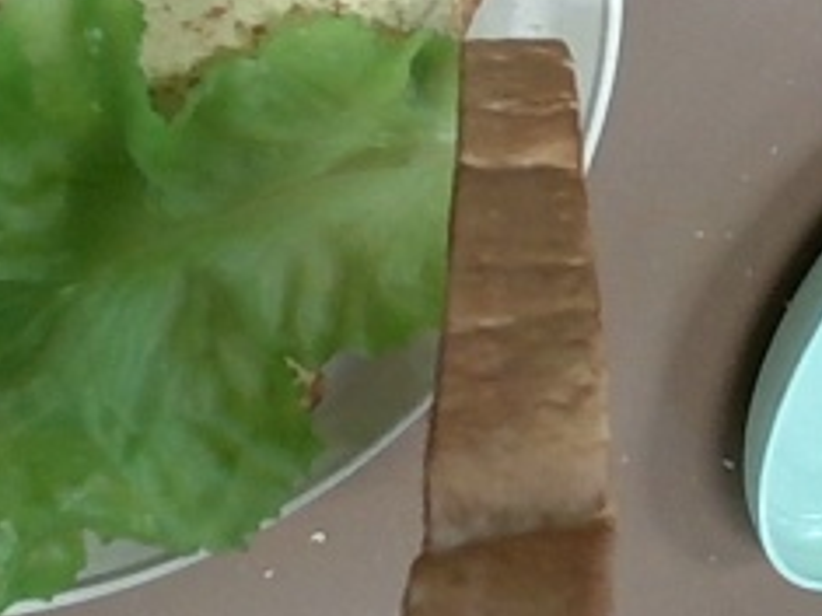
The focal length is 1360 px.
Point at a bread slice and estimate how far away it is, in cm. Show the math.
Location: (508, 596)
Edges: (428, 507), (610, 511)
Apparent size = √((610 − 428)² + (511 − 507)²) = 182 px
Real size ≈ 1.8 cm
Distance = focal length × real size ÷ apparent size = 1360 × 1.8 ÷ 182 = 13.5 cm
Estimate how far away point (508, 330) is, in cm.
15.2
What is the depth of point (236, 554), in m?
0.323
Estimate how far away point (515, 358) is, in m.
0.149
